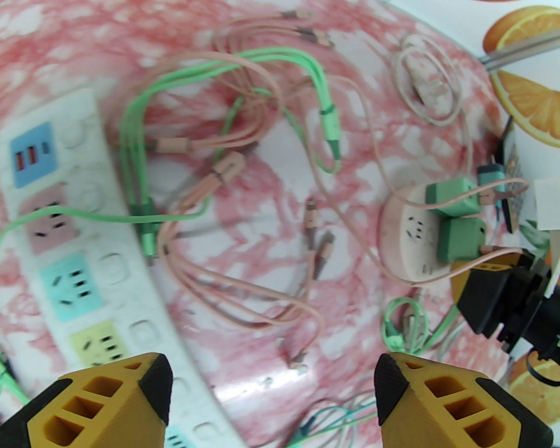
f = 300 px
in-hand camera vertical offset from the tool axis to the white power strip @ (65, 218) - up 2.4 cm
fingertips → the socket @ (404, 236) - 19.0 cm
left or right from the fingertips to the white power strip @ (65, 218) - left
